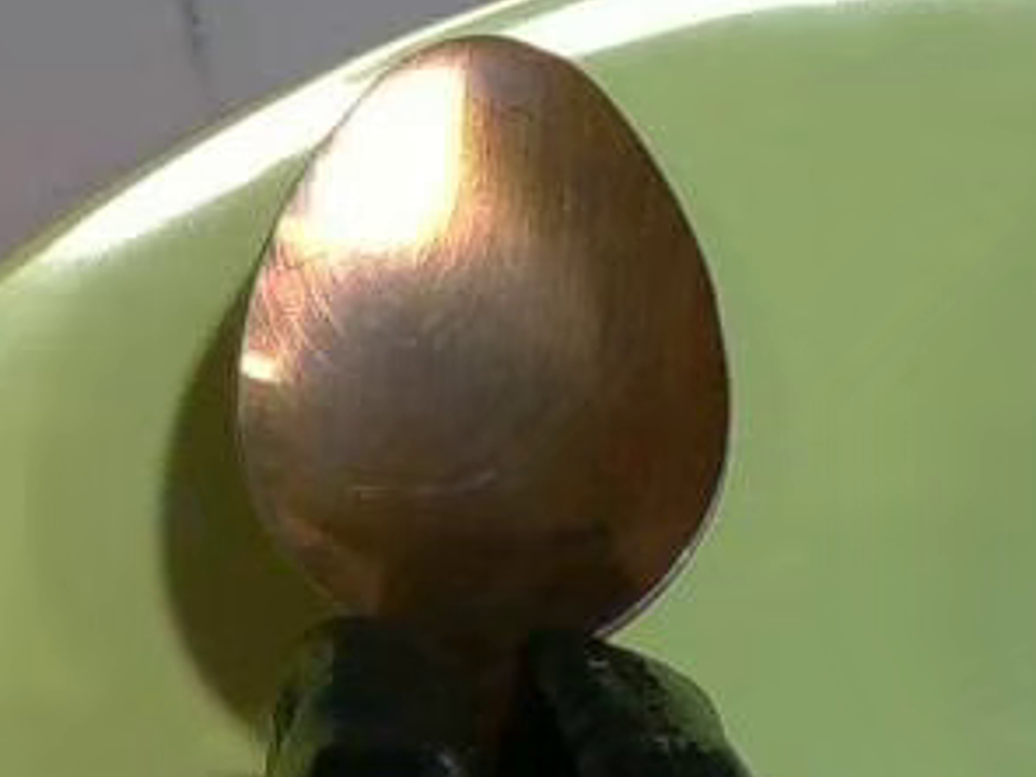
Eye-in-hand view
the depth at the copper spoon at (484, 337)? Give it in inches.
4.6 in
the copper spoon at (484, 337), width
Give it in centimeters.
4.4 cm
